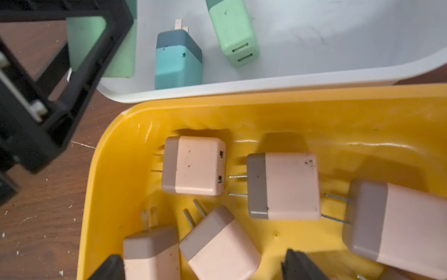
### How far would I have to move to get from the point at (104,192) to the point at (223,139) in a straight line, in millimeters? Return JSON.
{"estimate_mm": 99}

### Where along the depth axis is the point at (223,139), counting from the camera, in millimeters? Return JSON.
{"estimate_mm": 198}

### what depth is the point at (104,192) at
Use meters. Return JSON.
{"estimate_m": 0.17}

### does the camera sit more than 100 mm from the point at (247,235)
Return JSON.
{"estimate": true}

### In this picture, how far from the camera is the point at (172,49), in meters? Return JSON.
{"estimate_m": 0.19}

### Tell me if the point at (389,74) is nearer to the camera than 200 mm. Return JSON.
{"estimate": true}

